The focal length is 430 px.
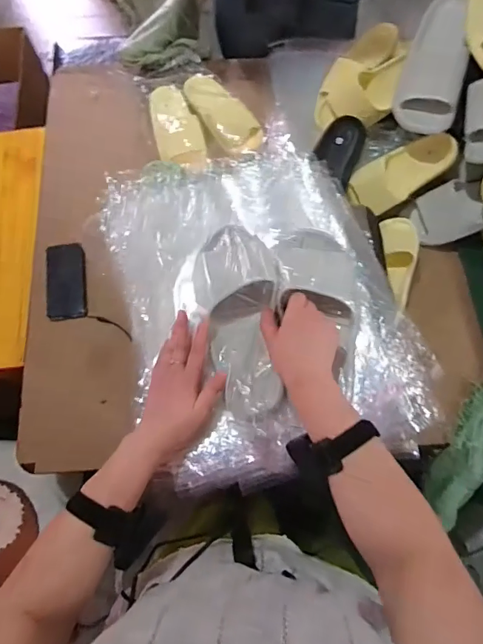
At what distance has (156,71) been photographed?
3.738 feet

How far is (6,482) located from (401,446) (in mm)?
802

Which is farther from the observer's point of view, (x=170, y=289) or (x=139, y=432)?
(x=170, y=289)

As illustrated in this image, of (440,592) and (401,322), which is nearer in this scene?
(440,592)

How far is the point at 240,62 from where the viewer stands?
112.9 cm

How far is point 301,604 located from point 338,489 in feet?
0.500

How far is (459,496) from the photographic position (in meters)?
0.835

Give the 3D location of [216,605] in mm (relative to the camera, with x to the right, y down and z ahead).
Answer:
(-19, 217, 333)

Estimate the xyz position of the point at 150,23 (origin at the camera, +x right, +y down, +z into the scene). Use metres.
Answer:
(-0.234, -0.764, 1.113)

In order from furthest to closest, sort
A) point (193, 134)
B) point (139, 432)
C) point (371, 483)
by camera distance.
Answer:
1. point (193, 134)
2. point (139, 432)
3. point (371, 483)

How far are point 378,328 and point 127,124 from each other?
96.2 centimetres

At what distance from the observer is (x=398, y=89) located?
904mm

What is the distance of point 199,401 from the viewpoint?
21.02 inches

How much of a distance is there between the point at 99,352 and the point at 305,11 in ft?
3.192

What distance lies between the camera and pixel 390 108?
3.034ft

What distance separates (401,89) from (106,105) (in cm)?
73.9

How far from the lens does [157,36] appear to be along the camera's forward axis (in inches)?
43.57

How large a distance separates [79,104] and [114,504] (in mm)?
1011

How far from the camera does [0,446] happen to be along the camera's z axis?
94.8 cm

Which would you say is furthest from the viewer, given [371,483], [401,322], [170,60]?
[170,60]

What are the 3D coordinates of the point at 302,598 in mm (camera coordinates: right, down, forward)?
(47, 215, 338)

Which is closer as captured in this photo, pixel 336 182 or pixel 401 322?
pixel 401 322

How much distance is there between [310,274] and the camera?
22.45 inches
